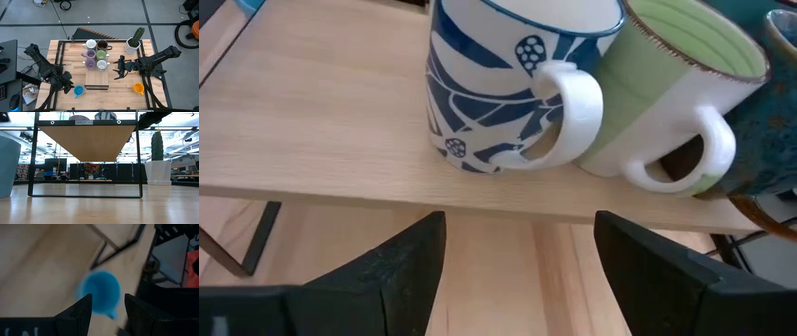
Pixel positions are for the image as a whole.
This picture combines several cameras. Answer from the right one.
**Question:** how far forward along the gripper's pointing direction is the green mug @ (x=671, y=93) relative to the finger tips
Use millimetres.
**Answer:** 55

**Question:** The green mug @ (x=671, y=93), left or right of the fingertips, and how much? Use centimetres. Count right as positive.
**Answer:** 7.5

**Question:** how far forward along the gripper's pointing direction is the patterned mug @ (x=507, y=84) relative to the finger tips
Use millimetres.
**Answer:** 35

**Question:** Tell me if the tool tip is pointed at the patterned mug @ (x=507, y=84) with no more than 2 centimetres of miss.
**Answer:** No.

